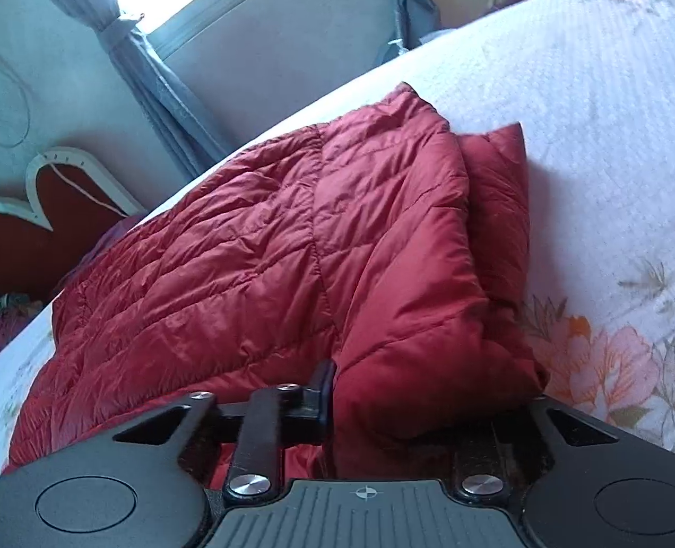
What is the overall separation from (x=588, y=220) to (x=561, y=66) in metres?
0.20

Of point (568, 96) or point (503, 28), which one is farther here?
point (503, 28)

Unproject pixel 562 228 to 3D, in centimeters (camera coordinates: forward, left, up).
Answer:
(17.5, -11.1, 2.3)

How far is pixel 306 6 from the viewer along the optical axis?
1042 mm

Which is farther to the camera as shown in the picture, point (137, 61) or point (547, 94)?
point (137, 61)

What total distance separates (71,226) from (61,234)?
0.07m

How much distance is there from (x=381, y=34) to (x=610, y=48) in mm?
1046

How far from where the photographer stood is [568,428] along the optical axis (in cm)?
7.2

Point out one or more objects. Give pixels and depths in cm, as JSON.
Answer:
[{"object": "bedspread", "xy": [658, 120], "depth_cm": 18.5}]

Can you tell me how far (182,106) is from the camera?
1.04m

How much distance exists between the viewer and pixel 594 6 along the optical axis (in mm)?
310

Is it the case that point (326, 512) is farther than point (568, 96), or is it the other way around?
point (568, 96)

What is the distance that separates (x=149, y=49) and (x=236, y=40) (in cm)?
28.4

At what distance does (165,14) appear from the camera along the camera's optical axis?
1010 mm

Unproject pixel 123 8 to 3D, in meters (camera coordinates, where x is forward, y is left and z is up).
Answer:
(0.837, 0.632, 0.758)

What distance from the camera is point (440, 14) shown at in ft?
3.33

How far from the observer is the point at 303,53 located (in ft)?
3.76

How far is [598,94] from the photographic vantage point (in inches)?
8.98
